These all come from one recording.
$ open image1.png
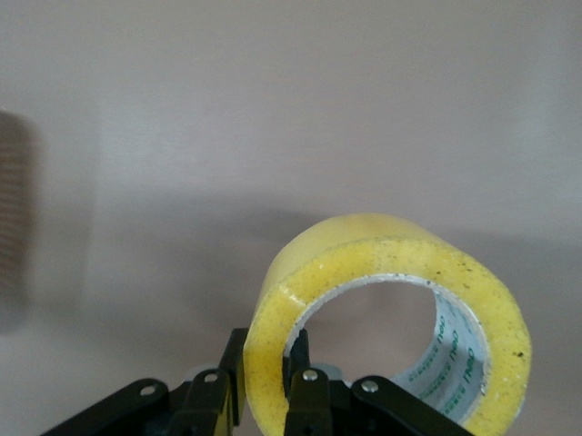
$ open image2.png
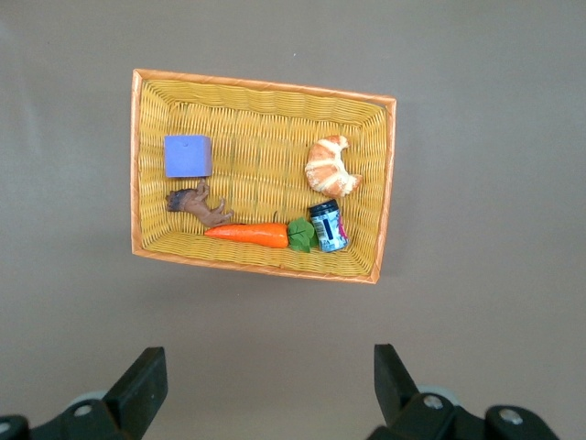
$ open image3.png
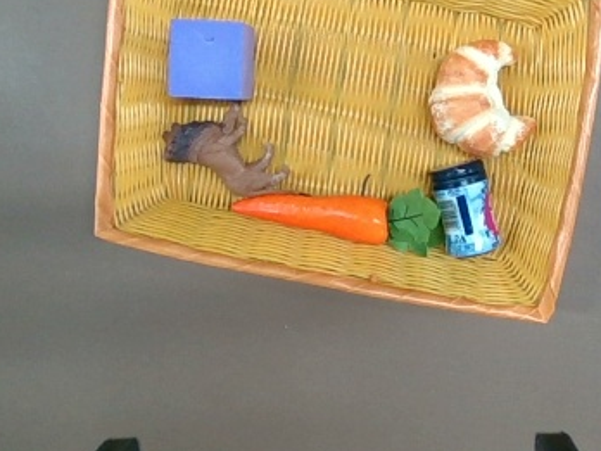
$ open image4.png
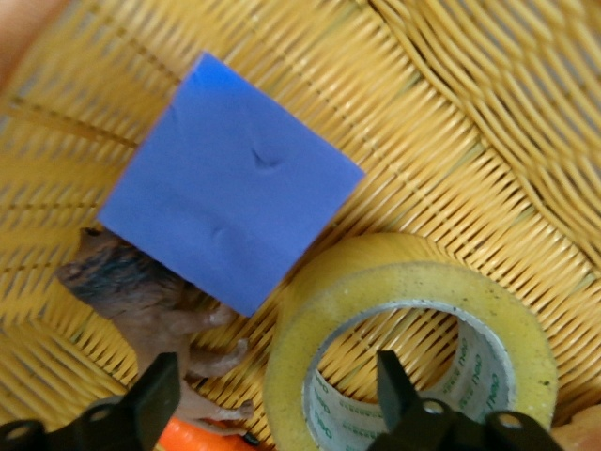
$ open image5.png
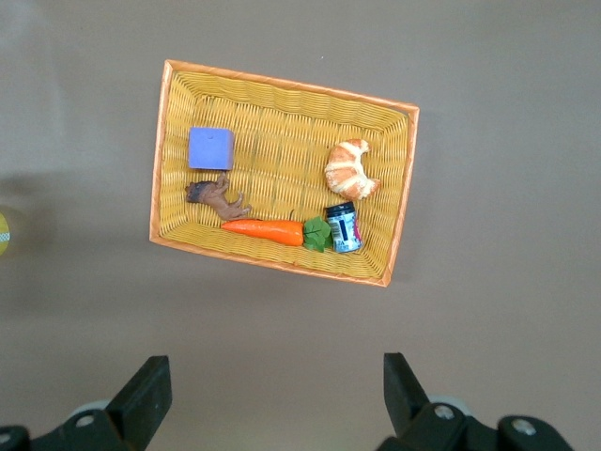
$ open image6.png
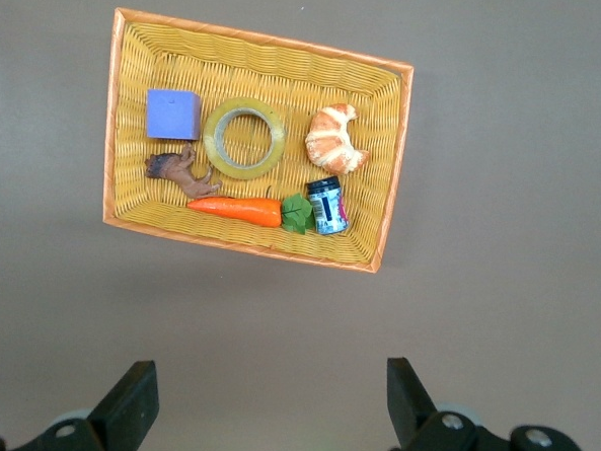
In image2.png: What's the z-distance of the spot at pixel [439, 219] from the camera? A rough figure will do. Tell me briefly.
It's about 605 mm away.
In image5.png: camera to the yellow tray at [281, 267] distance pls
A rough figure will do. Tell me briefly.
Its depth is about 587 mm.
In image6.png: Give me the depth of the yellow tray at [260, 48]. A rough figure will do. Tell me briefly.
Maybe 515 mm.
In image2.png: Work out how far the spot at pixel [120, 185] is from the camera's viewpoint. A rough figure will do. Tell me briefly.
The depth is 607 mm.
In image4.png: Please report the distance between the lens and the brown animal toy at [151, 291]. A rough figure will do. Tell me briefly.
Close to 153 mm.
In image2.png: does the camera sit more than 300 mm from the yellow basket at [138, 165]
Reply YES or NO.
YES
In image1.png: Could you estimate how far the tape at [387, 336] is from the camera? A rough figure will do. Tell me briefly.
It's about 296 mm away.
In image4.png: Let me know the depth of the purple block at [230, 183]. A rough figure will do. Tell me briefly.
Roughly 103 mm from the viewpoint.
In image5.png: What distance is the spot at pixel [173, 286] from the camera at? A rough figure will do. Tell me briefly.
Close to 651 mm.
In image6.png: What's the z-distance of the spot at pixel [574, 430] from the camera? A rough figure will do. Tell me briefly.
About 667 mm.
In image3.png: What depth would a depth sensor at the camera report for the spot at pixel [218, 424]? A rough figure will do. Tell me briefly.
I'd estimate 663 mm.
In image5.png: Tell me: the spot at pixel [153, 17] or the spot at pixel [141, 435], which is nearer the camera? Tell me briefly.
Looks like the spot at pixel [141, 435].
